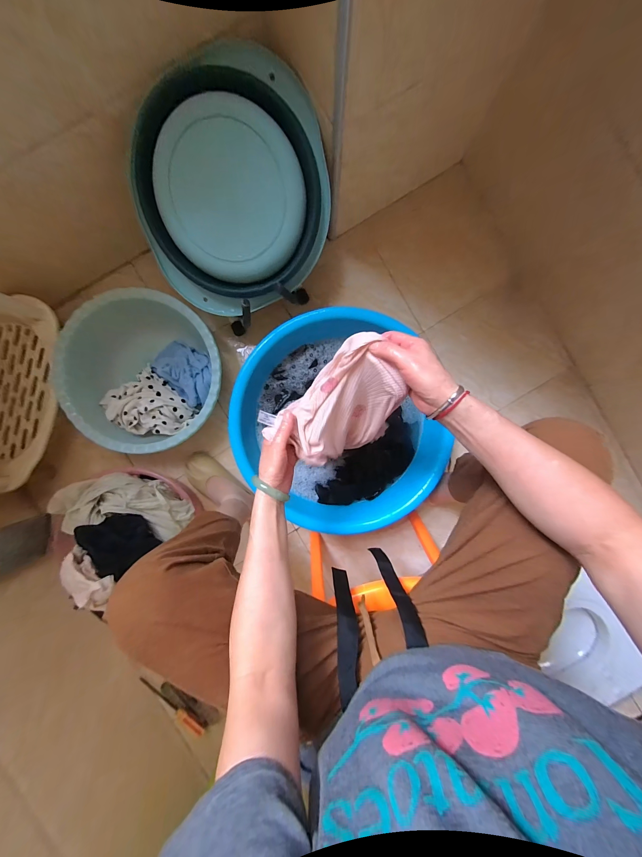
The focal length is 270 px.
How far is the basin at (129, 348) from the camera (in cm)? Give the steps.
Endpoints: (52, 371), (221, 371)
Real size: about 43.2 cm
Apparent size = 221 - 52 = 169 px
Distance from the camera = focal length * real size / apparent size = 270 * 43.2 / 169 = 69.0 cm
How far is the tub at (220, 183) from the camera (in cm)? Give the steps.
Endpoints: (232, 38), (232, 319)
Real size: about 54.6 cm
Apparent size = 319 - 38 = 281 px
Distance from the camera = focal length * real size / apparent size = 270 * 54.6 / 281 = 52.5 cm
